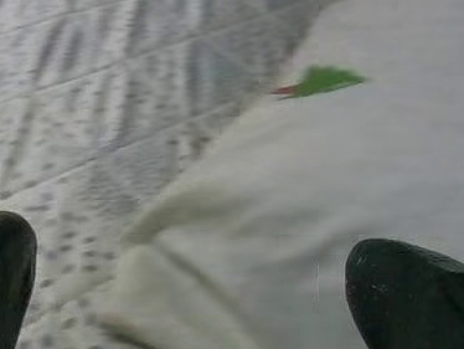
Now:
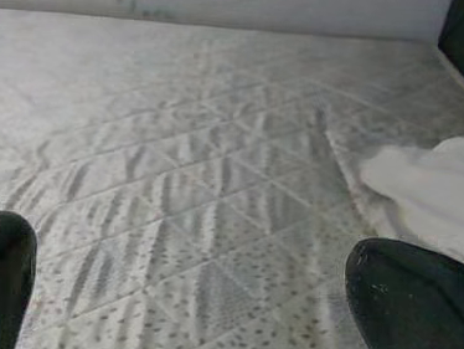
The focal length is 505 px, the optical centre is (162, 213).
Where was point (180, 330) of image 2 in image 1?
[168, 102]
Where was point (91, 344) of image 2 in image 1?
[63, 115]
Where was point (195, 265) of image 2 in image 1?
[181, 40]
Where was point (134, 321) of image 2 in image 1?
[113, 93]
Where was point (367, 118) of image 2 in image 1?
out of view
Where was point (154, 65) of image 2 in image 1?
out of view
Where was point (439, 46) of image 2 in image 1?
out of view
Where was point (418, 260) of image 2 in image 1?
on the gripper
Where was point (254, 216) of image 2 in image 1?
out of view
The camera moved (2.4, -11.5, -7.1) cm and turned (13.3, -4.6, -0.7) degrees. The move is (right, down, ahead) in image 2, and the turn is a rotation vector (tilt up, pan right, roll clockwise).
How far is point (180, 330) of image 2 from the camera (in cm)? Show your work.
Same point in image 1: (168, 102)
Lens distortion: small
With the camera's turn undone = (168, 102) rotated by (-13.3, 4.6, 0.7) degrees = (209, 221)
Disparity in y = 221 - 330 = -109 px
Pixels from centre = 221 - 213 = 8 px
Depth = (focal length · move down - pixels from centre · move ahead) / disparity = (505 · (-11.5) - 8 · (-7.1)) / (-109) = (-5807.5 - (-56.8)) / (-109) = -5750.7 / (-109) = 52.8 cm
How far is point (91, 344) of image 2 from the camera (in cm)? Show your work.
Same point in image 1: (63, 115)
Lens distortion: small
With the camera's turn undone = (63, 115) rotated by (-13.3, 4.6, 0.7) degrees = (107, 233)
Disparity in y = 233 - 344 = -111 px
Pixels from centre = 233 - 213 = 20 px
Depth = (focal length · move down - pixels from centre · move ahead) / disparity = (505 · (-11.5) - 20 · (-7.1)) / (-111) = (-5807.5 - (-142)) / (-111) = -5665.5 / (-111) = 51.0 cm
